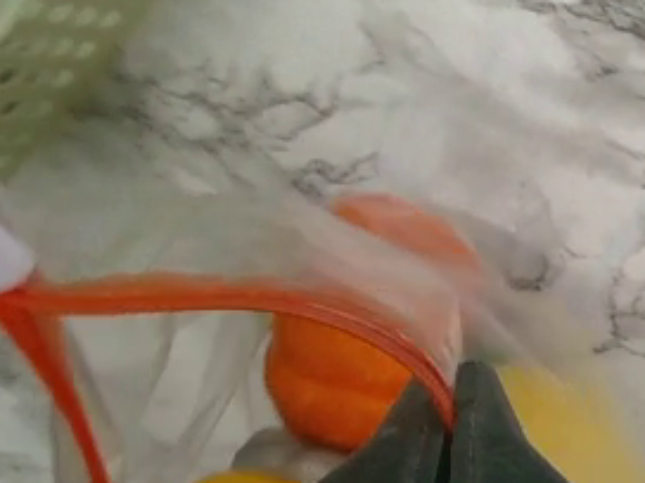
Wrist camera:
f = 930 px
A string stretched from the surface at (32, 394) to the surface at (520, 84) would measure 0.25 m.
A string stretched from the surface at (492, 230) to the surface at (454, 436) would measure 0.25 m.
A string stretched from the surface at (480, 237) to the surface at (152, 150) would measure 0.14 m.
Looking through the camera, the surface at (454, 436) is about 0.11 m away.
Of the surface at (520, 84) and the surface at (32, 394), the camera is closer to the surface at (520, 84).
The surface at (492, 230) has a depth from the camera of 0.35 m.
From the lens, the surface at (152, 150) is about 0.39 m away.
